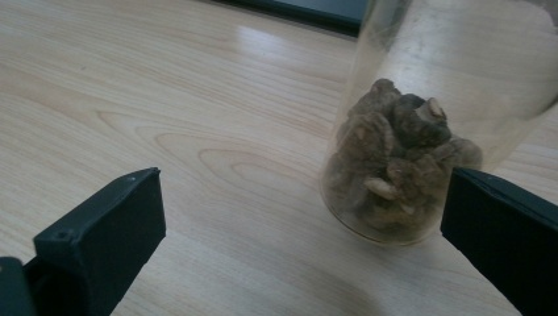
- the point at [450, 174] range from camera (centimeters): 10.0
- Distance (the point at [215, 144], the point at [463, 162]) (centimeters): 12.5
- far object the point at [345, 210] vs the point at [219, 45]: point at [219, 45]
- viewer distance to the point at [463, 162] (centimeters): 9.6
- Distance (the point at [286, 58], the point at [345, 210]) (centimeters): 15.9
